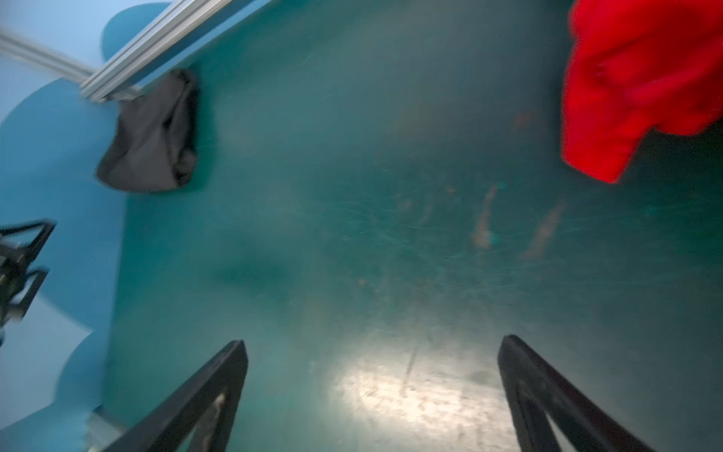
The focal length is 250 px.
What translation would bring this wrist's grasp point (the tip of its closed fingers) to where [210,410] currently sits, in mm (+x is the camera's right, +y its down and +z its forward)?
(-47, 8, -14)

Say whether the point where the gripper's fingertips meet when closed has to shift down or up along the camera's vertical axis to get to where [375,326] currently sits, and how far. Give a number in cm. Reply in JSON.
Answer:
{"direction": "down", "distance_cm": 6.3}

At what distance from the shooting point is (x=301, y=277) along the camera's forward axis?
32.5cm

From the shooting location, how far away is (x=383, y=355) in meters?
0.26

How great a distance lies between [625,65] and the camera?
15.3 cm

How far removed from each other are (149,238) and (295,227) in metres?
0.40

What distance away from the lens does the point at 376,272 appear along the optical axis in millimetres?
278

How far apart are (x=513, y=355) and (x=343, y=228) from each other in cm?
23.2

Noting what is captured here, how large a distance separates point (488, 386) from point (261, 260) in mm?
301

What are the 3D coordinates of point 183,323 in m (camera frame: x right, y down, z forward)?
(-0.305, 0.176, 0.431)

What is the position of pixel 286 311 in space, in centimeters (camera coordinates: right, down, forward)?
(-9.8, 12.0, 33.0)

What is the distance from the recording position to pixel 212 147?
46.2cm

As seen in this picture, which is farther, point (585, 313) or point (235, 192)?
point (235, 192)

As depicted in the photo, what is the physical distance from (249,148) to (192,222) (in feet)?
0.57

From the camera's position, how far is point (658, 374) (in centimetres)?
17.2

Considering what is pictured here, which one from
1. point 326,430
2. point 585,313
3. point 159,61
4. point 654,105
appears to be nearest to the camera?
point 654,105

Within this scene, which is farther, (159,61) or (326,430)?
(159,61)

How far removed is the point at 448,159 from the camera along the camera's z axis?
0.26m

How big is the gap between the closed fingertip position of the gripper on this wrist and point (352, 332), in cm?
20.2

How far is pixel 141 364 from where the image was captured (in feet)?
1.56

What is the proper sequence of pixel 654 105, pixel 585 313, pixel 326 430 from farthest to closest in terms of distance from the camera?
1. pixel 326 430
2. pixel 585 313
3. pixel 654 105

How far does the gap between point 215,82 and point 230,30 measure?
9.8cm

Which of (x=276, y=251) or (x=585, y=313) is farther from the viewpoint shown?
(x=276, y=251)

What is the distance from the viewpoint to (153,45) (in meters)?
0.47

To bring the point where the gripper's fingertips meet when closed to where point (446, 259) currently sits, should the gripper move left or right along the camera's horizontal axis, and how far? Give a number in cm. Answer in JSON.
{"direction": "right", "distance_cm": 8.2}

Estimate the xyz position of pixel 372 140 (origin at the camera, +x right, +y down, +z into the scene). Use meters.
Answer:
(0.012, -0.081, 0.303)

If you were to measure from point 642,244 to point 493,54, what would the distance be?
0.643 ft
